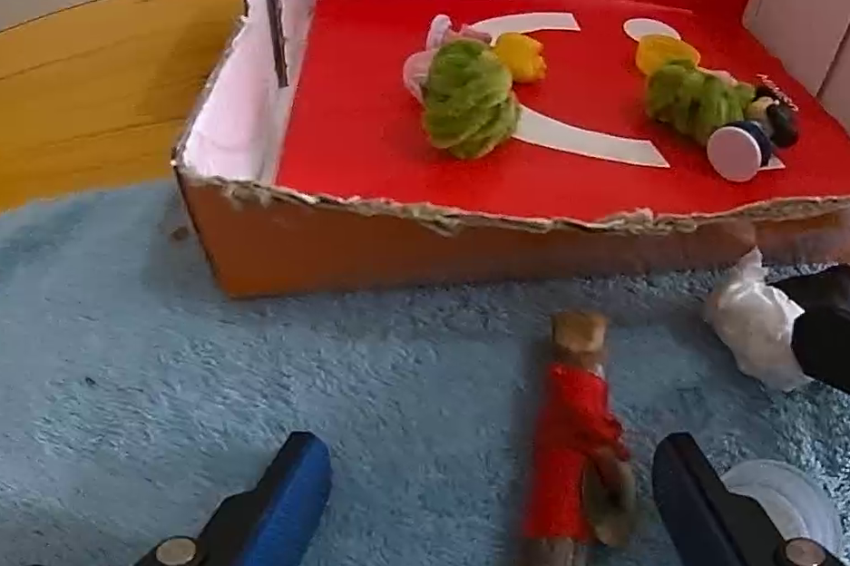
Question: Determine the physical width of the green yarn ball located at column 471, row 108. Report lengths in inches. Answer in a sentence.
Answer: The green yarn ball located at column 471, row 108 measures 1.2 inches across.

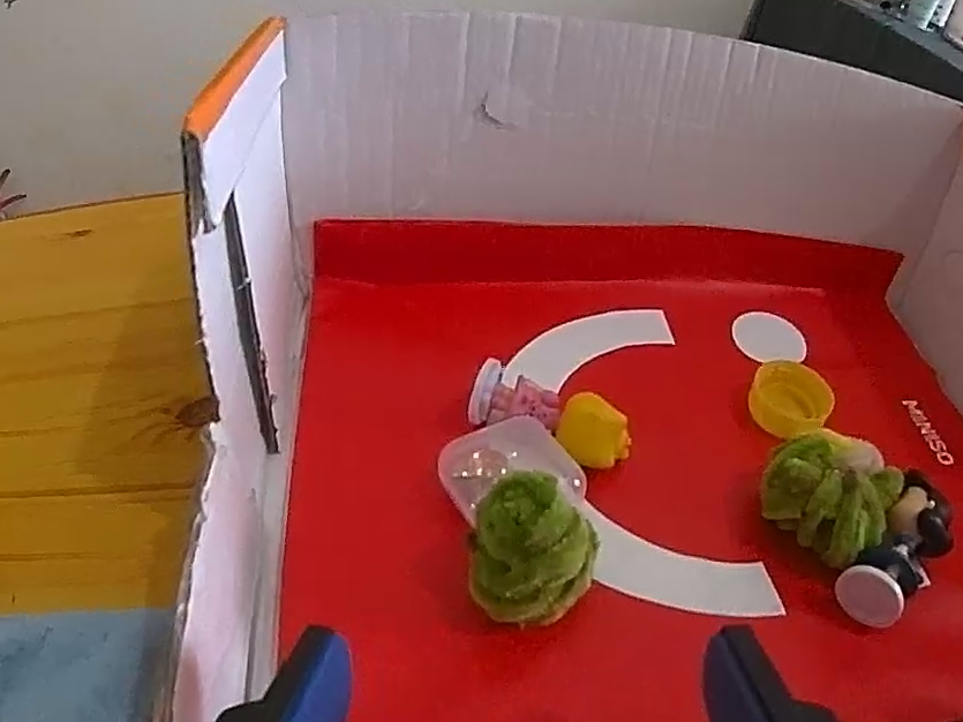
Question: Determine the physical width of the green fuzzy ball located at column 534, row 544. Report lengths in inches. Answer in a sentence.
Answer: The green fuzzy ball located at column 534, row 544 measures 1.2 inches across.

